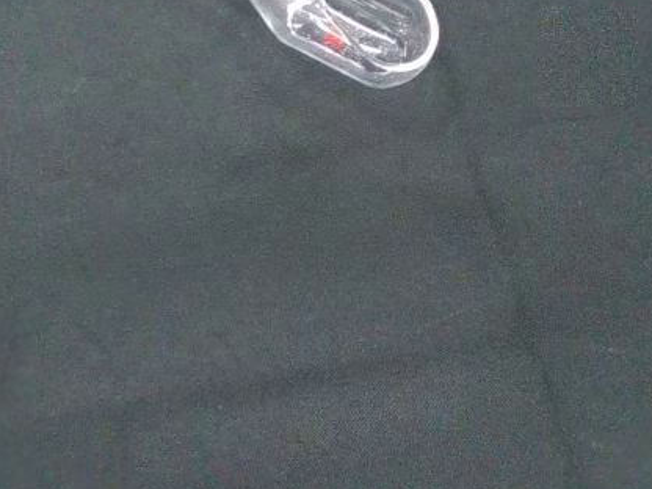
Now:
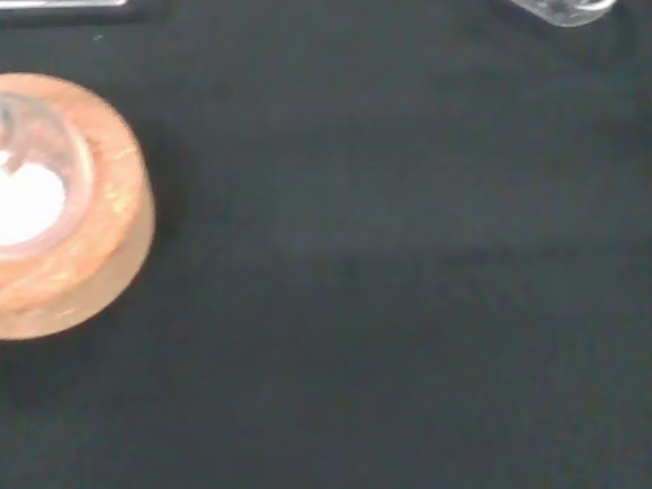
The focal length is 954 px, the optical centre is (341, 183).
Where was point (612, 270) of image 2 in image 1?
[442, 388]
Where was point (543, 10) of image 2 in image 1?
[354, 70]
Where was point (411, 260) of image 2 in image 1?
[201, 405]
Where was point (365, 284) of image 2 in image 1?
[144, 443]
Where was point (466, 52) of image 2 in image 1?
[265, 128]
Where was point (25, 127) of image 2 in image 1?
out of view
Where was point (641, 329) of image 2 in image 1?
[479, 460]
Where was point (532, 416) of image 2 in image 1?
out of view
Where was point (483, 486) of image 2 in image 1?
out of view
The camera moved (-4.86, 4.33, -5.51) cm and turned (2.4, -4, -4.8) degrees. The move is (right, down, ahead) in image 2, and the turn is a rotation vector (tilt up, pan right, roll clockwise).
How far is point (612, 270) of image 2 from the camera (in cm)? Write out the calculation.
Same point in image 1: (442, 388)
Lens distortion: small
Corrected for the turn = (442, 388) rotated by (-2.4, 4, 4.8) degrees = (492, 443)
Shift in y = 443 - 270 = 173 px
Pixels from centre = 443 - 183 = 260 px
Depth = (focal length × move down - pixels from centre × move ahead) / shift = (954 × 4.33 - 260 × (-5.51)) / 173 = (4130.82 - (-1432.6)) / 173 = 5563.42 / 173 = 32.2 cm
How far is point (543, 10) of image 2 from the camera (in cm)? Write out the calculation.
Same point in image 1: (354, 70)
Lens distortion: small
Corrected for the turn = (354, 70) rotated by (-2.4, 4, 4.8) degrees = (428, 114)
Shift in x = 428 - 543 = -115 px
Pixels from centre = 428 - 341 = 87 px
Depth = (focal length × move right - pixels from centre × move ahead) / shift = (954 × (-4.86) - 87 × (-5.51)) / (-115) = (-4636.44 - (-479.37)) / (-115) = -4157.07 / (-115) = 36.1 cm
